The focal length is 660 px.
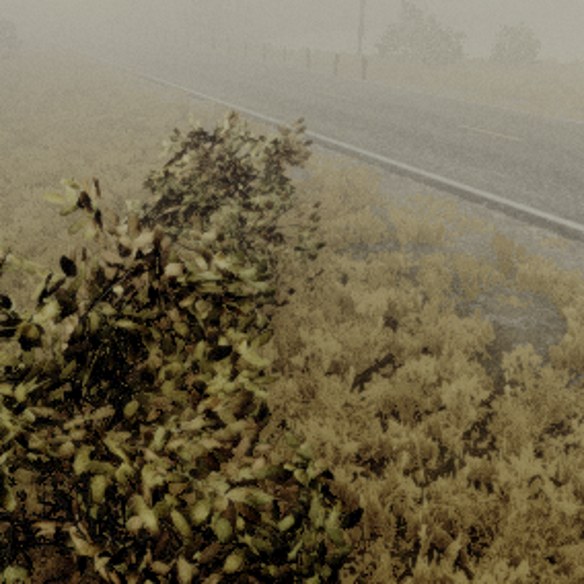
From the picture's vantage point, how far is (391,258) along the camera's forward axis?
9138 millimetres

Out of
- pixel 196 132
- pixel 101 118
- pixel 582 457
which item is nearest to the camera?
pixel 582 457

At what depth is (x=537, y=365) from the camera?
24.8 feet

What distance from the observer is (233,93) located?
2367cm

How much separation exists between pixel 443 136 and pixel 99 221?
14.3m

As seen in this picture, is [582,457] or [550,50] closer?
[582,457]

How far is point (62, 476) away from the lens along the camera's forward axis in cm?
370

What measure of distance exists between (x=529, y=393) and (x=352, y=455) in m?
2.22

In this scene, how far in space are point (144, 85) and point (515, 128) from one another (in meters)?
16.7

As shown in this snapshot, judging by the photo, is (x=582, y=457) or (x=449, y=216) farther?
(x=449, y=216)

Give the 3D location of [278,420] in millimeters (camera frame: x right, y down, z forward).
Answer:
(-149, 1226, 6888)

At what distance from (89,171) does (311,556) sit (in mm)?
11742

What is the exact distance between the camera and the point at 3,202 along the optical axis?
12.0 meters

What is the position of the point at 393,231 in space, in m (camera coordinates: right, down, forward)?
(1.70, -1.09, 11.15)

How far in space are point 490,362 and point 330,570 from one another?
4.61 m

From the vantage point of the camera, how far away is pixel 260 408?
3.88m

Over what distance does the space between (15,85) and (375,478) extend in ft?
80.7

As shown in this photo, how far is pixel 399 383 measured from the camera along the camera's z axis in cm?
715

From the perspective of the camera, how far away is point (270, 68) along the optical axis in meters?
30.4

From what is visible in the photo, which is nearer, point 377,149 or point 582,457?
point 582,457

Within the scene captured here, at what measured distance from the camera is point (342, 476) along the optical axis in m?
5.73

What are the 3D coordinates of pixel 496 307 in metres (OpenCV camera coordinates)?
(2.60, 0.13, 8.69)

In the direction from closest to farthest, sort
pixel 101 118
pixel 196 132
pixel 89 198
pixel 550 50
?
pixel 89 198
pixel 196 132
pixel 101 118
pixel 550 50
